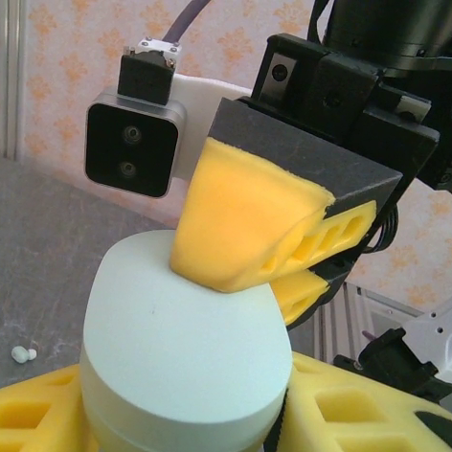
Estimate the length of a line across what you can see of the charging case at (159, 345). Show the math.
Actual span: about 3.9 cm
Edges: (82, 345), (289, 345)
Apparent span = 289 - 82 = 207 px
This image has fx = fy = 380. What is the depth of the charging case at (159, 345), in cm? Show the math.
Distance from the camera = focal length * actual span / apparent span = 380 * 3.9 / 207 = 7.2 cm
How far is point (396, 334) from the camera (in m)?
0.423
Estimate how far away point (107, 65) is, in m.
0.698
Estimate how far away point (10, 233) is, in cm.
62.0
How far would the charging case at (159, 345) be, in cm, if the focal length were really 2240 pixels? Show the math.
Distance from the camera = focal length * actual span / apparent span = 2240 * 3.9 / 207 = 42.2 cm
